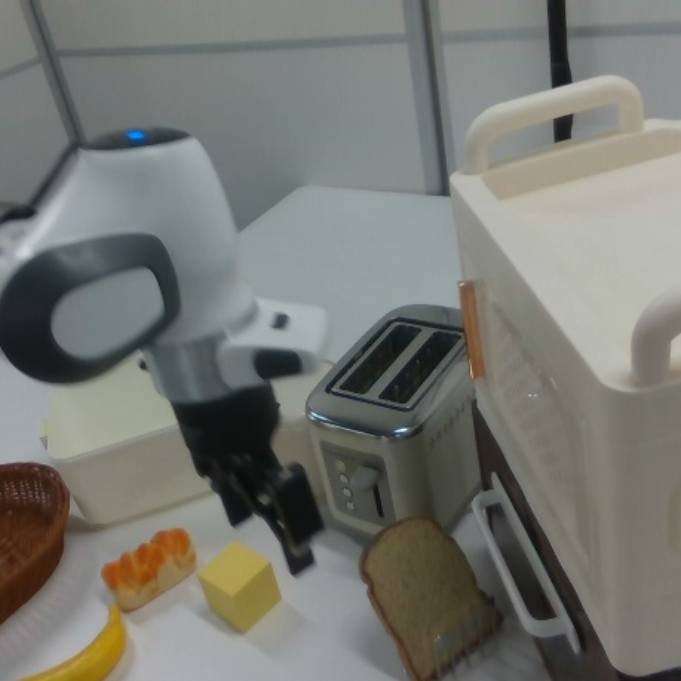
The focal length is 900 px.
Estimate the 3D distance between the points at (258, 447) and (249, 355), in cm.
8.2
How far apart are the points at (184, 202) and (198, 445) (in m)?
0.183
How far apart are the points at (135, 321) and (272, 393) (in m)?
0.152
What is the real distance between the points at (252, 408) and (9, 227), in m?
0.204
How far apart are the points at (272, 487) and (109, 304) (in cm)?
18.4
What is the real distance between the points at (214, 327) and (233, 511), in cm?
21.9
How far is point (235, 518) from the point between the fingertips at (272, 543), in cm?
4.5
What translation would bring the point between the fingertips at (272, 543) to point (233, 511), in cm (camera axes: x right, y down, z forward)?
-3.2, -2.2, 2.5
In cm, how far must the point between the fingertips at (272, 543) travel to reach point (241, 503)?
4.7
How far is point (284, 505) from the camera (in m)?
0.630
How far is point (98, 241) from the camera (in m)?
0.526
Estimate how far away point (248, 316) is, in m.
0.606
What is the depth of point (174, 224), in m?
0.552
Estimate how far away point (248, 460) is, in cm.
65.0
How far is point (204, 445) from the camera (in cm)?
64.1
